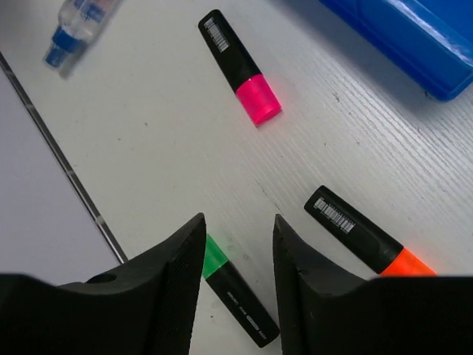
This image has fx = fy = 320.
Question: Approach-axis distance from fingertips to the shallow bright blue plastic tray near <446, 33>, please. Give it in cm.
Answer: 7.1cm

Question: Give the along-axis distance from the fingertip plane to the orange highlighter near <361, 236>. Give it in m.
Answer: 0.036m

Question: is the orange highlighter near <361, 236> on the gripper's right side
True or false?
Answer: True

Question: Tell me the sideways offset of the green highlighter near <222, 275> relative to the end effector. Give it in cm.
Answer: 1.9cm to the left

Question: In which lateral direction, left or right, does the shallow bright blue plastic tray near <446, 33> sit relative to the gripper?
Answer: Right

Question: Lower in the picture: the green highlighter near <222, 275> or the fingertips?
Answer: The green highlighter near <222, 275>

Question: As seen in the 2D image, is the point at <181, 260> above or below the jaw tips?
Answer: Below

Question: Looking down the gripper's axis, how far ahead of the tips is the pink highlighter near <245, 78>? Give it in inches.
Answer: 5.7in

